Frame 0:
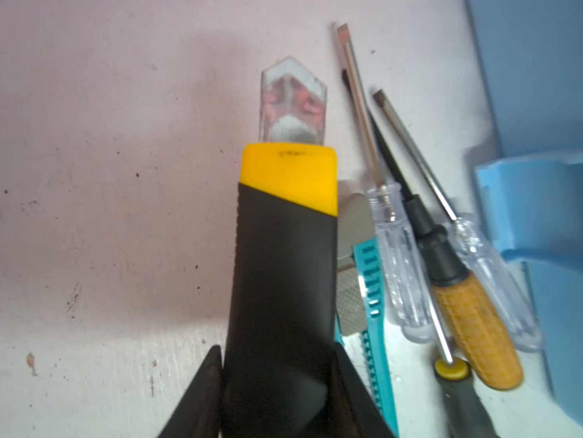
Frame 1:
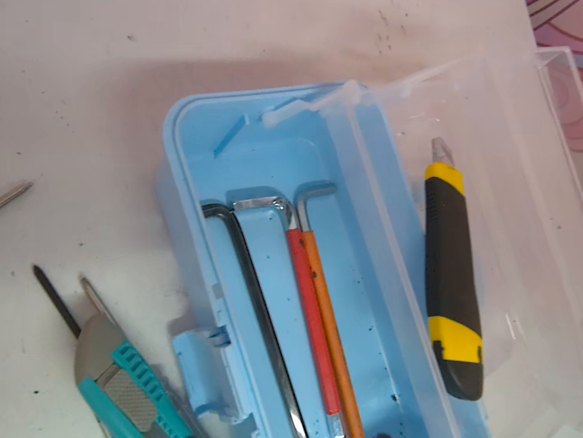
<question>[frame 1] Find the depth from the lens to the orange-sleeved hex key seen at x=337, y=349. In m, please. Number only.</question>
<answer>0.288</answer>
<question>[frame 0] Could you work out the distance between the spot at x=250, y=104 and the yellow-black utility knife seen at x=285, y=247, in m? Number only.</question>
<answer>0.076</answer>
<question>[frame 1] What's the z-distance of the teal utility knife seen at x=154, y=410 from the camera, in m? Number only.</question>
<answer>0.202</answer>
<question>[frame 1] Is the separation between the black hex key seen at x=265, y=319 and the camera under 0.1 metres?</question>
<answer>no</answer>
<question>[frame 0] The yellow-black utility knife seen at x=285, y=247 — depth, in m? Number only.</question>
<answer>0.076</answer>
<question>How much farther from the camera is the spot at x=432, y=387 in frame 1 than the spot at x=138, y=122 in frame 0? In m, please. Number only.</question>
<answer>0.102</answer>
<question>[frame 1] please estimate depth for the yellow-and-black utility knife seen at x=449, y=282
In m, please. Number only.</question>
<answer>0.245</answer>
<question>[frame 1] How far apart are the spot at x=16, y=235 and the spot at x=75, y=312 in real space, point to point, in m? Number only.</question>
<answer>0.051</answer>
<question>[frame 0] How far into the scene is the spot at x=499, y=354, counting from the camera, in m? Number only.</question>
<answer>0.133</answer>
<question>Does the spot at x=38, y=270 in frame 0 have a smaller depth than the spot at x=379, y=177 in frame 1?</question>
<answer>yes</answer>
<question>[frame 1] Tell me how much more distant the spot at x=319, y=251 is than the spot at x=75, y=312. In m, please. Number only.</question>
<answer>0.089</answer>
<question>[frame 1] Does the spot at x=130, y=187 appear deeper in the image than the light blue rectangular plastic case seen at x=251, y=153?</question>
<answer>no</answer>
